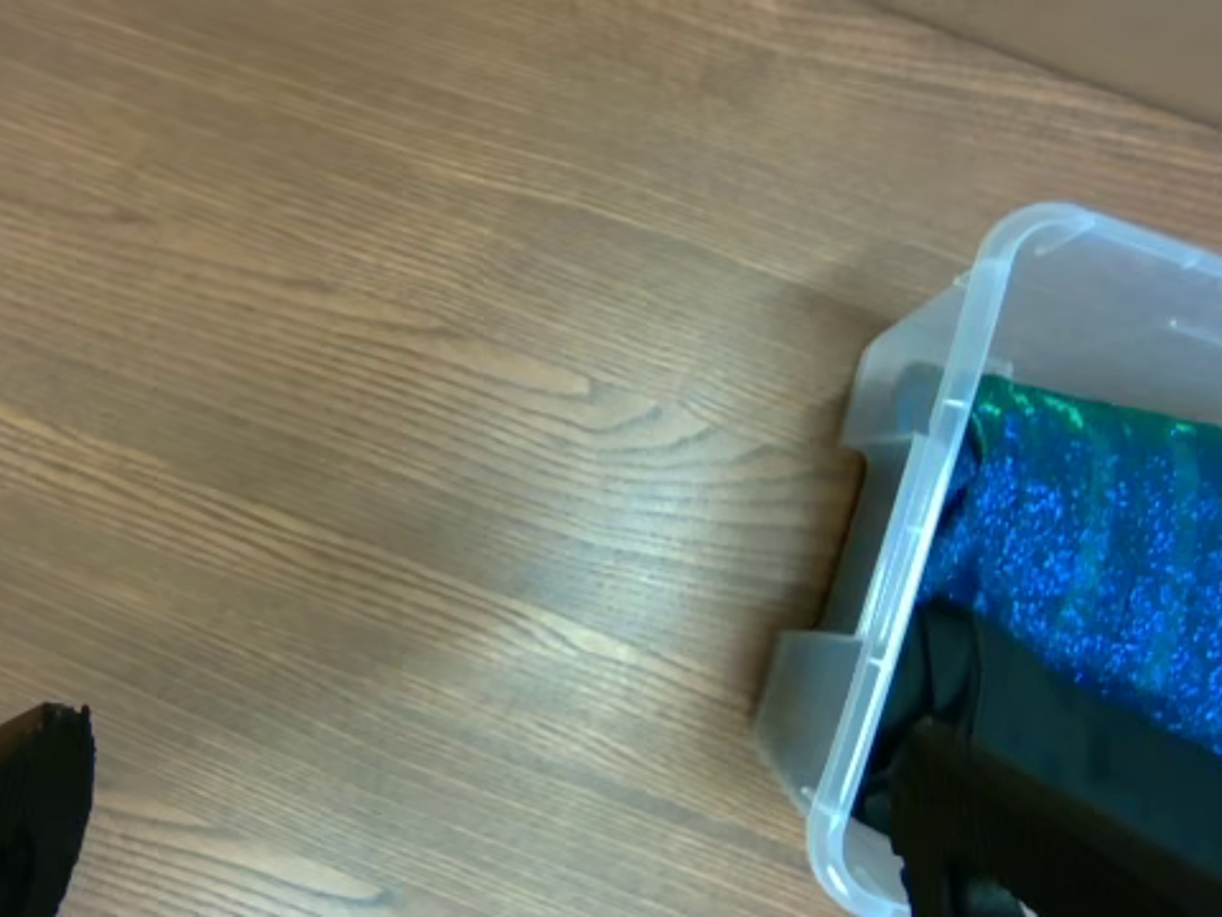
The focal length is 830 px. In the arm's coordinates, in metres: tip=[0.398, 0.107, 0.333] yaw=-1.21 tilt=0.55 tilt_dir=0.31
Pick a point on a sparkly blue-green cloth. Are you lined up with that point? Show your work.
Sparkly blue-green cloth: at (1113, 546)
Spot straight below the gripper: (464, 585)
Error right in the picture ≈ 0.298 m
Error up in the picture ≈ 0.024 m
Picture right, in the arm's axes = (cos(yaw), sin(yaw)) = (cos(-1.21), sin(-1.21)) = (0.353, -0.936)
Picture up, in the arm's axes = (-sin(yaw), cos(yaw)) = (0.936, 0.353)
Move = error right · picture right + error up · picture up = 0.298 · (0.353, -0.936) + 0.024 · (0.936, 0.353) = (0.128, -0.270) m
Target = tip + move = (0.398, 0.107) + (0.128, -0.270) = (0.526, -0.163) m
Length of the move = √(0.128² + (-0.270)²) = 0.299 m
Lined up (within 0.02 m)? 0.299 ≥ 0.02, so no
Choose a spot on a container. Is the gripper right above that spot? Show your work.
Container: at (1090, 309)
Spot straight below the gripper: (464, 585)
Error right in the picture ≈ 0.271 m
Error up in the picture ≈ 0.127 m
Picture right, in the arm's axes = (cos(yaw), sin(yaw)) = (cos(-1.21), sin(-1.21)) = (0.353, -0.936)
Picture up, in the arm's axes = (-sin(yaw), cos(yaw)) = (0.936, 0.353)
Move = error right · picture right + error up · picture up = 0.271 · (0.353, -0.936) + 0.127 · (0.936, 0.353) = (0.215, -0.209) m
Target = tip + move = (0.398, 0.107) + (0.215, -0.209) = (0.613, -0.102) m
Length of the move = √(0.215² + (-0.209)²) = 0.300 m
Lined up (within 0.02 m)? 0.300 ≥ 0.02, so no
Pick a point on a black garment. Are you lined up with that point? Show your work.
Black garment: at (1215, 811)
Spot straight below the gripper: (464, 585)
Error right in the picture ≈ 0.323 m
Error up in the picture ≈ -0.089 m
Picture right, in the arm's axes = (cos(yaw), sin(yaw)) = (cos(-1.21), sin(-1.21)) = (0.353, -0.936)
Picture up, in the arm's axes = (-sin(yaw), cos(yaw)) = (0.936, 0.353)
Move = error right · picture right + error up · picture up = 0.323 · (0.353, -0.936) + (-0.089) · (0.936, 0.353) = (0.031, -0.334) m
Target = tip + move = (0.398, 0.107) + (0.031, -0.334) = (0.429, -0.227) m
Length of the move = √(0.031² + (-0.334)²) = 0.335 m
Lined up (within 0.02 m)? 0.335 ≥ 0.02, so no
